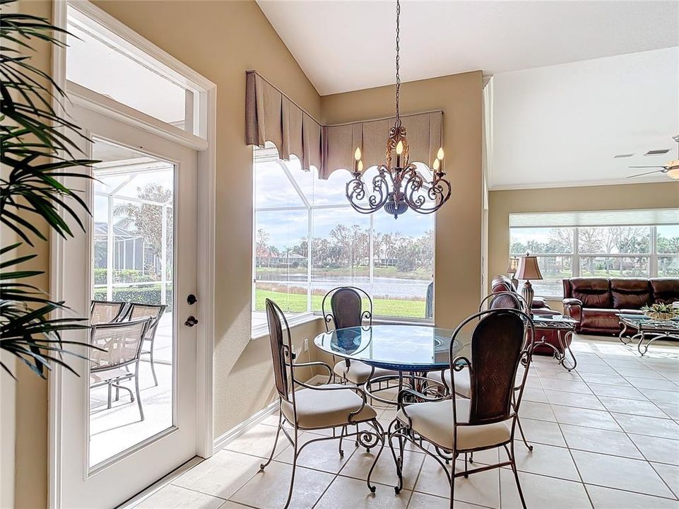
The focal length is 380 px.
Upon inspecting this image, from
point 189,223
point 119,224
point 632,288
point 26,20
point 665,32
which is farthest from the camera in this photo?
point 632,288

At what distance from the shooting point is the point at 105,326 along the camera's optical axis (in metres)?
2.03

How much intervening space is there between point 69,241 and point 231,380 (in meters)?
1.50

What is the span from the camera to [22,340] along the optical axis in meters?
1.12

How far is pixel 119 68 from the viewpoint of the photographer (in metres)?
2.08

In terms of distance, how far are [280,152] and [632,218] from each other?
7407mm

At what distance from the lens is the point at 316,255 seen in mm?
4375

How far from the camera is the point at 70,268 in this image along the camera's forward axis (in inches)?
69.4

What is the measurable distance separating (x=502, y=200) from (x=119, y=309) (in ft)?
25.9

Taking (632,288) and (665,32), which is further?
(632,288)

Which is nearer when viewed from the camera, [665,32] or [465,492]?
[465,492]

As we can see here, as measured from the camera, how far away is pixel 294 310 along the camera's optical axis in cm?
410

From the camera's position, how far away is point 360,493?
2.18 meters

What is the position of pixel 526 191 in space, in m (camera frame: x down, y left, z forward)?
(-1.33, -3.95, 8.09)

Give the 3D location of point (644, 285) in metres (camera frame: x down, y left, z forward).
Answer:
(0.56, -5.46, 6.88)

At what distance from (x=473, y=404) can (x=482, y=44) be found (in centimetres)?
297

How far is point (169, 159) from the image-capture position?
7.73 feet

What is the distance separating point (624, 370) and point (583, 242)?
3862 mm

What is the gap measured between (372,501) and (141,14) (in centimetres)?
292

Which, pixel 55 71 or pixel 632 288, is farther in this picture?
pixel 632 288

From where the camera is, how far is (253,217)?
3127 millimetres

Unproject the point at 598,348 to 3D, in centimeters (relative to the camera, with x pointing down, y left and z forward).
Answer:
(142, -392, 581)

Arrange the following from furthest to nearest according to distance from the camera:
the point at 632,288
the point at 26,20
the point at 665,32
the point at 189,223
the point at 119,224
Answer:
the point at 632,288 > the point at 665,32 > the point at 189,223 > the point at 119,224 > the point at 26,20
